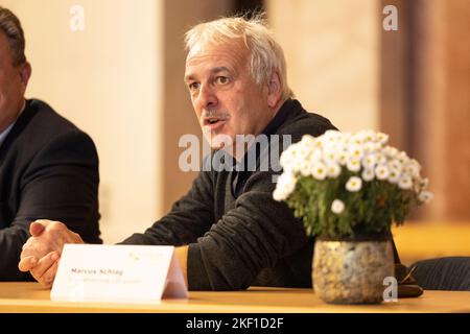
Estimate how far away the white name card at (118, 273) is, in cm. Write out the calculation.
Edge pixels: (52, 284), (186, 287)
True size ≈ 30.0 cm
Size in the image = √((186 − 52)² + (287 − 284)²) = 134 px
Focal length ≈ 2020 px
Depth = focal length × true size / size in the image = 2020 × 30.0 / 134 = 452.2 cm
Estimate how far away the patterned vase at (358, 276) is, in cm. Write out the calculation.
Edge pixels: (311, 272), (394, 272)
True size ≈ 17.1 cm
Size in the image = 394 − 311 = 83 px
Depth = focal length × true size / size in the image = 2020 × 17.1 / 83 = 416.2 cm
